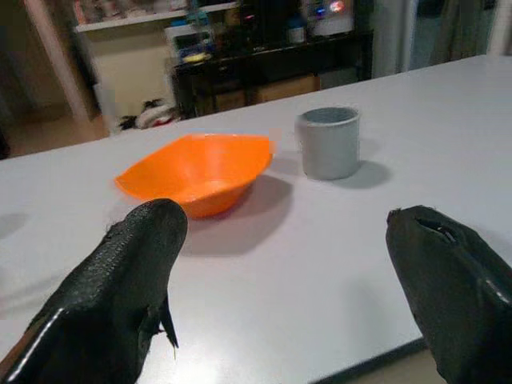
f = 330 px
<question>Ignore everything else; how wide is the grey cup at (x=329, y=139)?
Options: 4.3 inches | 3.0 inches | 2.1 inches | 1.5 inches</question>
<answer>3.0 inches</answer>
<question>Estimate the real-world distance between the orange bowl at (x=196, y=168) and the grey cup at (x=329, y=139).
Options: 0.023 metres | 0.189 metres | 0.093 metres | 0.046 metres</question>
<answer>0.189 metres</answer>
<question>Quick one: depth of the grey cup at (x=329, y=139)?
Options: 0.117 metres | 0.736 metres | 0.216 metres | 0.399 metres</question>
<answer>0.399 metres</answer>
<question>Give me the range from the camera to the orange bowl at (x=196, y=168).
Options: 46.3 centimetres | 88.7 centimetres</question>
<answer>46.3 centimetres</answer>
